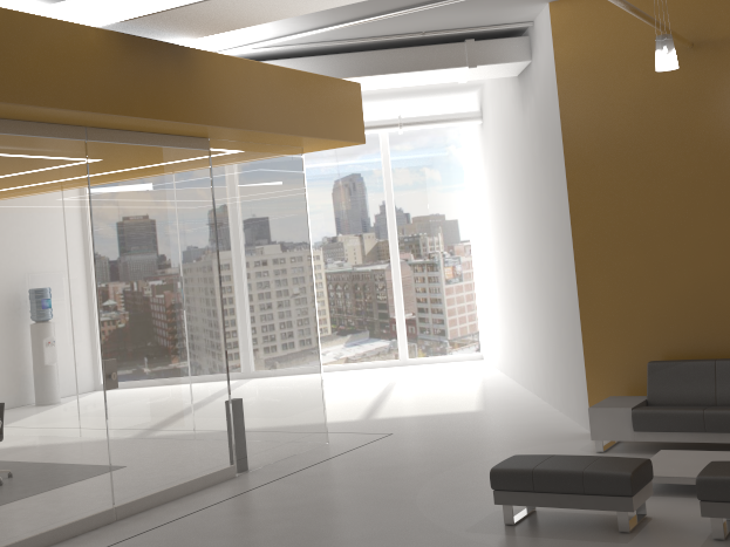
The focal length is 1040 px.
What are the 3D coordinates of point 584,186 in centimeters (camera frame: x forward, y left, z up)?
(1091, -225, 90)

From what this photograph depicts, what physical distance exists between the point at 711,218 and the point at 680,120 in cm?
101

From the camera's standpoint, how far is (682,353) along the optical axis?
10.5 m

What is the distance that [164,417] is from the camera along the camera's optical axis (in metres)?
9.19

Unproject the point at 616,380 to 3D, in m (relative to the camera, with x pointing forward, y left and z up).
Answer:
(10.87, -2.54, -1.07)

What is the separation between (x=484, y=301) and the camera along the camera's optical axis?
18.2 metres

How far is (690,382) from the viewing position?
10098 millimetres

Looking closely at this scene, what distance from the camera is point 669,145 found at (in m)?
10.5

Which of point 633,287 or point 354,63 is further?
point 354,63

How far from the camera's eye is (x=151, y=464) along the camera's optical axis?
900 centimetres

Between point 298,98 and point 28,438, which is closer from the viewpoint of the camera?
point 28,438

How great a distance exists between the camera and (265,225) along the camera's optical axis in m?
10.8

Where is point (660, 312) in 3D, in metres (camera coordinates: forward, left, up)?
(10.62, -2.92, -0.37)

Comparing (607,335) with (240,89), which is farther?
(607,335)

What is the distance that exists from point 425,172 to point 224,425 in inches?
393

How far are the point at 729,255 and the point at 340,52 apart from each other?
5024mm

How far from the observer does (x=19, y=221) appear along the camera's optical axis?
7.82 meters

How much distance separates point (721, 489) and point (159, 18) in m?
5.31

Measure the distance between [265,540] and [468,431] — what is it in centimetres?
441

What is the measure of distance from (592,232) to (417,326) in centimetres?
839

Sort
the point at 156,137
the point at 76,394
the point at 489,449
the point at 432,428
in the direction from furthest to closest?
the point at 432,428 → the point at 489,449 → the point at 156,137 → the point at 76,394

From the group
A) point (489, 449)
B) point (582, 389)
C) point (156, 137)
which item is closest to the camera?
point (156, 137)

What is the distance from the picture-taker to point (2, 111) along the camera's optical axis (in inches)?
292
